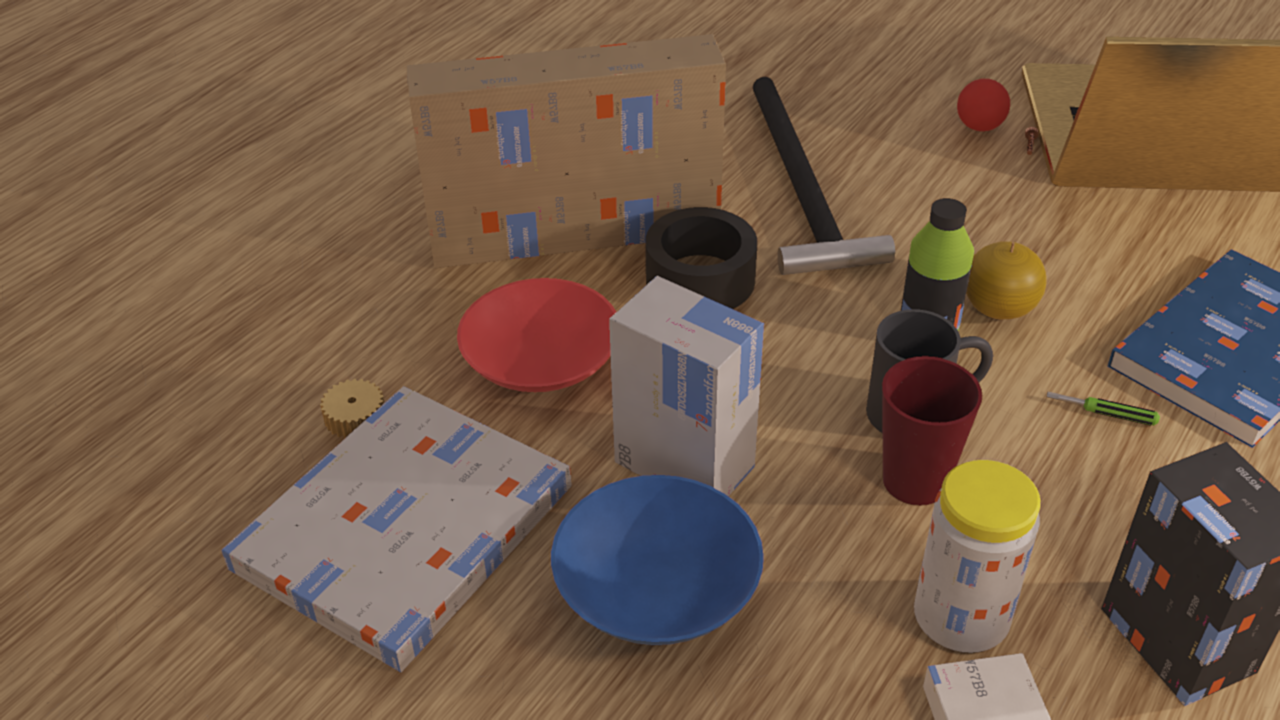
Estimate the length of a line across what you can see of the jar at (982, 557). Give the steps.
True size ≈ 6.9 cm
Edge pixels: (926, 543), (1026, 568)
Size in the image = √((1026 − 926)² + (568 − 543)²) = 103 px
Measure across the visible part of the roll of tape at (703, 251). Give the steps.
True size ≈ 10.9 cm
Edge pixels: (646, 235), (755, 267)
Size in the image = √((755 − 646)² + (267 − 235)²) = 114 px
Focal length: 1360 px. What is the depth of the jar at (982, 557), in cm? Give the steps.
Distance = focal length × true size / size in the image = 1360 × 6.9 / 103 = 91.1 cm
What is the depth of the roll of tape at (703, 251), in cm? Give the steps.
Distance = focal length × true size / size in the image = 1360 × 10.9 / 114 = 130.0 cm
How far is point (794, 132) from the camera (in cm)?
146.0
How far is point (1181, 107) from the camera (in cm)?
130.2
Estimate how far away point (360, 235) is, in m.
1.375
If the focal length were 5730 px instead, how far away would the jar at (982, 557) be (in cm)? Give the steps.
Distance = focal length × true size / size in the image = 5730 × 6.9 / 103 = 383.9 cm
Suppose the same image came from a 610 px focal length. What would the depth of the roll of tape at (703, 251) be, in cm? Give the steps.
Distance = focal length × true size / size in the image = 610 × 10.9 / 114 = 58.3 cm
